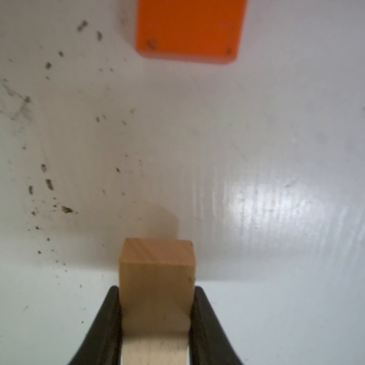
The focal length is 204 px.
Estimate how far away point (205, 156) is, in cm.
7.9
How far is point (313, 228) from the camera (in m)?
0.086
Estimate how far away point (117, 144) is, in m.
0.083
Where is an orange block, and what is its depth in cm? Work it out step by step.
Location: (190, 28)
Endpoints: (136, 32), (242, 32)
Size in pixels = 242 - 136 = 106 px
Actual size ≈ 2.8 cm
Distance from the camera = focal length · actual size / size in pixels = 204 · 2.8 / 106 = 5.4 cm
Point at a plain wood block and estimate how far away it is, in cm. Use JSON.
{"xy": [157, 272], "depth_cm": 7.1}
